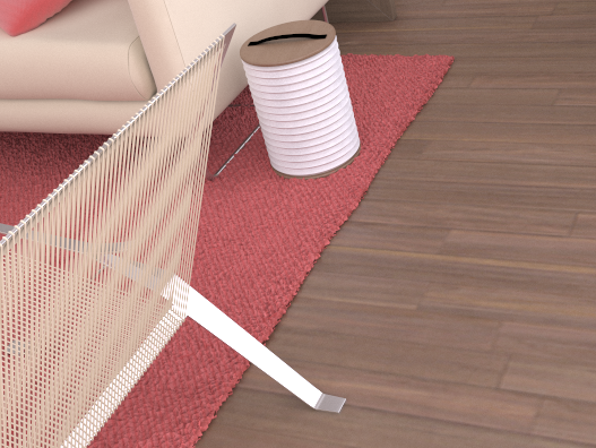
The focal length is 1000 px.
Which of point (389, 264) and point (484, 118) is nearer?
point (389, 264)

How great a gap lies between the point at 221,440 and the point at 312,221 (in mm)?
672

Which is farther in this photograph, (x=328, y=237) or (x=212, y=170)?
(x=212, y=170)

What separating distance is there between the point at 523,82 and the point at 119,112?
3.53ft

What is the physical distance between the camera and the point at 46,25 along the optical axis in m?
2.60

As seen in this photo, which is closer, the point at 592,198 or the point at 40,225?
the point at 40,225

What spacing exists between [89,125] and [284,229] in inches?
24.6

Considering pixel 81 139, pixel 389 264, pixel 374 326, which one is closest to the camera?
pixel 374 326

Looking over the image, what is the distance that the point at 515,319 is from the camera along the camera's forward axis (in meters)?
1.91

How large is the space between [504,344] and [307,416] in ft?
1.29

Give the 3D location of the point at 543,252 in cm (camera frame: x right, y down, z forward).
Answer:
(51, 6, 206)

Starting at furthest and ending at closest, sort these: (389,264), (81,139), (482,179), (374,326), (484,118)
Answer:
1. (81,139)
2. (484,118)
3. (482,179)
4. (389,264)
5. (374,326)

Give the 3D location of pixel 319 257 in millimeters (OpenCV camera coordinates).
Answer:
(48, 74, 2236)

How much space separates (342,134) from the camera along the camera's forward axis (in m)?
2.48

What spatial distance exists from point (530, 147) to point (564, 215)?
1.01 ft

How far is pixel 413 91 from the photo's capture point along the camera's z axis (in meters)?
2.77

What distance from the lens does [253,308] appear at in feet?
6.91

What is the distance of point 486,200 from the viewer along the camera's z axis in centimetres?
227

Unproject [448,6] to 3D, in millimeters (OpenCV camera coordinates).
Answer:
(490, -708, 3242)

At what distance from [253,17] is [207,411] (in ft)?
3.85

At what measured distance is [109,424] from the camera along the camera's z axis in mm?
1914

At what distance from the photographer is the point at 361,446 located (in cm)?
174

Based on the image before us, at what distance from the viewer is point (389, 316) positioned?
2.01m
